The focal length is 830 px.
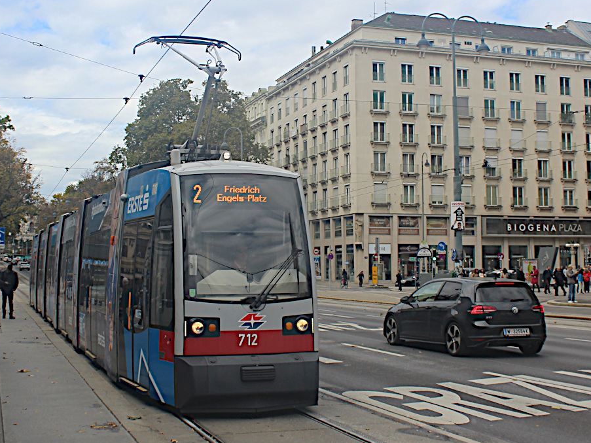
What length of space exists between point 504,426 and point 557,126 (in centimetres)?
7105

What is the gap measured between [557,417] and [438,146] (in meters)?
62.9

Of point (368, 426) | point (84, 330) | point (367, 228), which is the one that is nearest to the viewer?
point (368, 426)

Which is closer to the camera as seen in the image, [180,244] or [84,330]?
[180,244]

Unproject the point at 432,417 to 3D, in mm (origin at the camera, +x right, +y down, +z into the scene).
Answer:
(1524, 2183, 9416)

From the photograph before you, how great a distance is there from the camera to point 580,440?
8259 mm

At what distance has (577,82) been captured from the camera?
7657 centimetres

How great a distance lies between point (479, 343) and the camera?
15023 mm

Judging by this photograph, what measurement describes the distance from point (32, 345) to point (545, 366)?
1030 cm

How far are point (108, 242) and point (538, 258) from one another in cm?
4003

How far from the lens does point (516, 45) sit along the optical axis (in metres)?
75.6

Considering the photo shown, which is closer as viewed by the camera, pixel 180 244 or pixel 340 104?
pixel 180 244

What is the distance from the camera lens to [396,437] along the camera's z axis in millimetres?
8314

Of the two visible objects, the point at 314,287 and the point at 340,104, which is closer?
the point at 314,287

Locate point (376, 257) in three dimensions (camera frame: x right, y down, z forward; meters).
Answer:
(6.39, 2.85, 66.54)

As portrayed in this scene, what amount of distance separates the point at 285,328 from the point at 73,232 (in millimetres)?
9823

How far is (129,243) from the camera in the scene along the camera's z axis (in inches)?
427

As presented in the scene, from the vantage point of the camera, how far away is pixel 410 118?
69533 millimetres

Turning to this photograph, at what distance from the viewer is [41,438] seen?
792 cm

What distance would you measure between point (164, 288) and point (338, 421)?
2.41 m

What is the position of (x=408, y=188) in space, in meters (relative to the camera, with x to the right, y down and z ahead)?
(9.28, -2.78, 69.00)

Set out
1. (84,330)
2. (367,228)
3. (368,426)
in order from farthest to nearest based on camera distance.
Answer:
1. (367,228)
2. (84,330)
3. (368,426)

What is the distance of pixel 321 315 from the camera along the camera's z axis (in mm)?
27592
